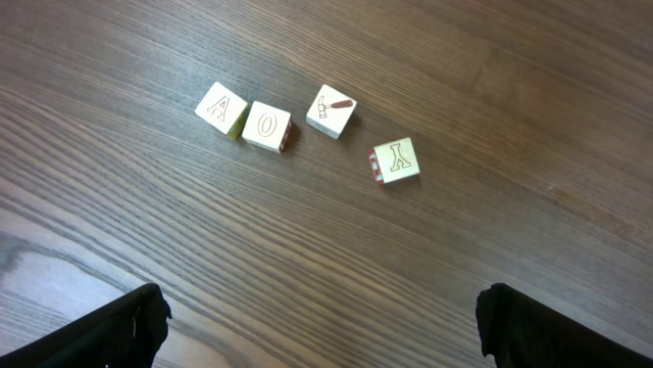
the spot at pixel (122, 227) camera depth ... 27.9 cm
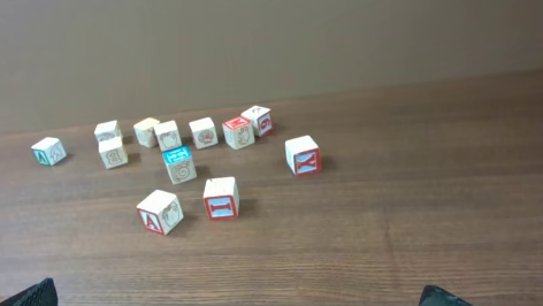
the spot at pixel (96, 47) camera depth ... 56.2 cm
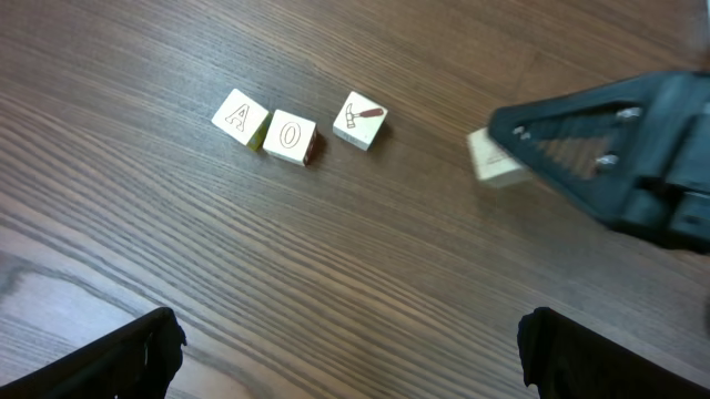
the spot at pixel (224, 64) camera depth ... 28.4 cm
